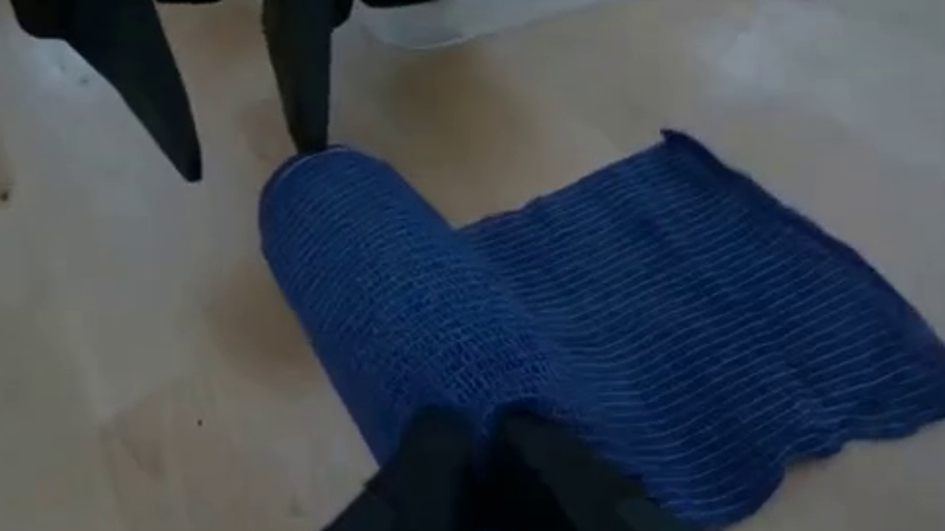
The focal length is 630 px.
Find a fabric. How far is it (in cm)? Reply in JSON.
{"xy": [647, 307], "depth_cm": 16.0}
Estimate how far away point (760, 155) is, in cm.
17.9
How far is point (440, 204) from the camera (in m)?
0.20
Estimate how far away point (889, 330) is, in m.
0.14
